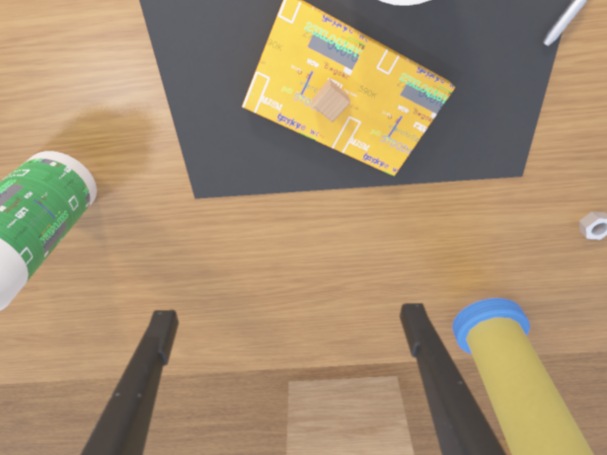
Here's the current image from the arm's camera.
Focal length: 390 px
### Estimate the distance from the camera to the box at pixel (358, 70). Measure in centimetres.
31.4

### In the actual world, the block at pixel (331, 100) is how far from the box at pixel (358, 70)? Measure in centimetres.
3.5

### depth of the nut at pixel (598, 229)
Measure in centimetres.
42.3

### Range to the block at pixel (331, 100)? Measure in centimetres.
30.6

